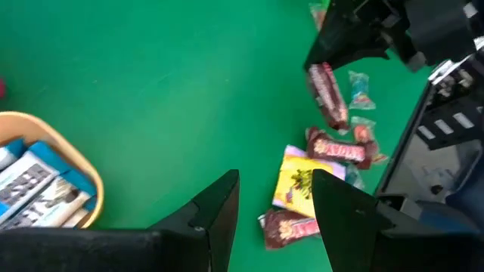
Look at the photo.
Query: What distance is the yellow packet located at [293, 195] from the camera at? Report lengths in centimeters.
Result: 26.9 centimeters
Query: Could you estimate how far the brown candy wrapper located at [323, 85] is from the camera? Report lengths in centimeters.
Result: 25.9 centimeters
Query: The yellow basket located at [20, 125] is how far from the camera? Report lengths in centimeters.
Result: 18.0 centimeters
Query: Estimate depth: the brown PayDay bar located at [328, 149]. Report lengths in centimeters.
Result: 30.1 centimeters
